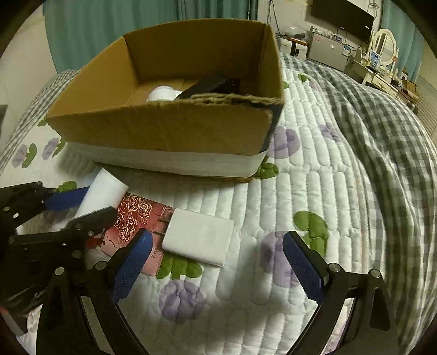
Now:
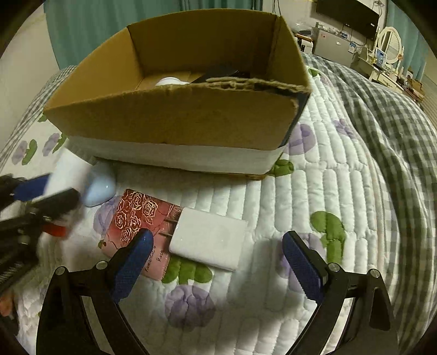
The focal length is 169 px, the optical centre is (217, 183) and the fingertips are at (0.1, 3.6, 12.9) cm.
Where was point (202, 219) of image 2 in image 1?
[193, 219]
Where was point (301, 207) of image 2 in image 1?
[285, 207]
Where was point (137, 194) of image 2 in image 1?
[133, 197]
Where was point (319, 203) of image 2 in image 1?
[303, 204]
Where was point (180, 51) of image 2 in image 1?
[175, 60]
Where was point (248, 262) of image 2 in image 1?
[235, 258]
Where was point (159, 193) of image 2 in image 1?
[154, 195]
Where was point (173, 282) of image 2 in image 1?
[166, 278]
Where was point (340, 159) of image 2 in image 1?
[323, 162]
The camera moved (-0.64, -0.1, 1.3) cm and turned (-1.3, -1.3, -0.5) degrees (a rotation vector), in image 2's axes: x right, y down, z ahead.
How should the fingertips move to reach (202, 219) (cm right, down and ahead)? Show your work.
In image 1: (193, 219)
Lens distortion: small
Corrected for the turn = (193, 219) rotated by (1.3, 1.3, 0.5) degrees = (197, 215)
Disparity in x = 197 - 202 = -5 px, too small to triangulate
Depth ≈ 12.4 cm
Right of the camera = (x - centre x) · depth / focal length = (202 - 217) · 12.4 / 169 = -1.1 cm
Down from the camera = (y - centre y) · depth / focal length = (219 - 183) · 12.4 / 169 = 2.6 cm
From the fingertips = (right, down, depth) - fingertips = (-1.1, 2.6, 12.4) - (0.1, 3.6, 12.9) = (-1.2, -1.0, -0.5) cm
Is that point where the fingertips would close? maybe
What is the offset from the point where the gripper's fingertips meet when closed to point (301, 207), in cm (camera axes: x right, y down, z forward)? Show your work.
In image 1: (285, 207)
Lens distortion: too large to triangulate
Depth ≈ 12.7 cm
Right of the camera ≈ 7.0 cm
Down from the camera ≈ 2.0 cm
From the fingertips = (right, down, depth) - fingertips = (7.0, 2.0, 12.7) - (0.1, 3.6, 12.9) = (6.9, -1.6, -0.2) cm
Is that point where the fingertips would close? no
